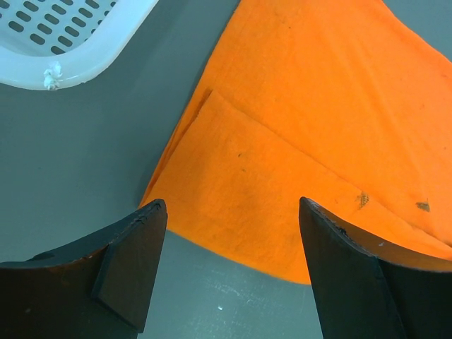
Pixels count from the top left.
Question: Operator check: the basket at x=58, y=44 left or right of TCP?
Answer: Left.

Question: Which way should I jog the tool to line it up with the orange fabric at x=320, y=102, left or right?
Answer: Right.

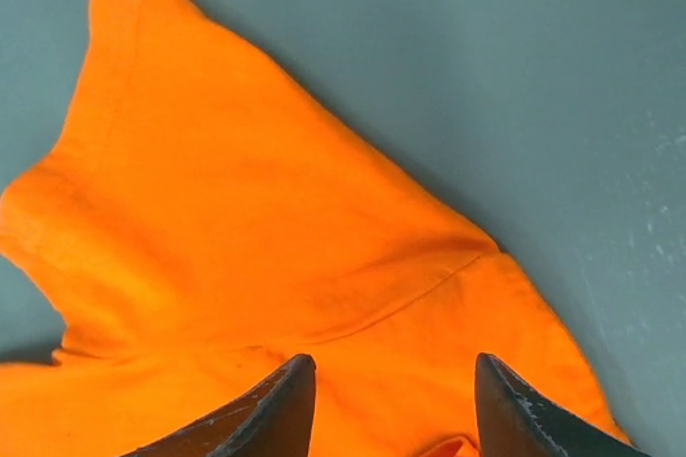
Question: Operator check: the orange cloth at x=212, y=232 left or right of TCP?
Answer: Left.

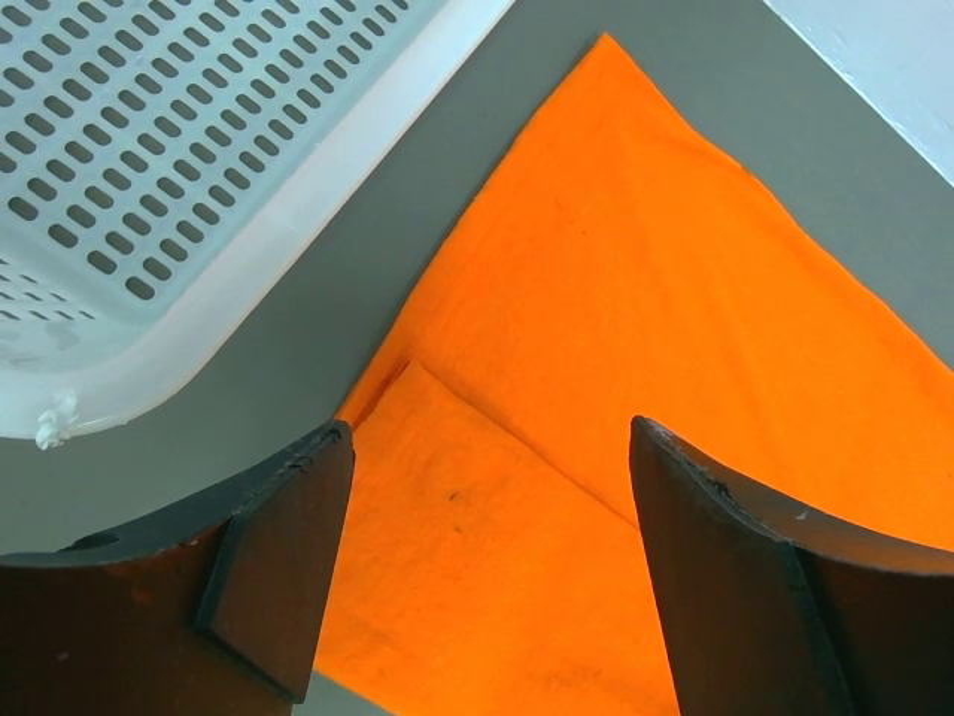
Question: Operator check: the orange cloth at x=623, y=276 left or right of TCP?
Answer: Right.

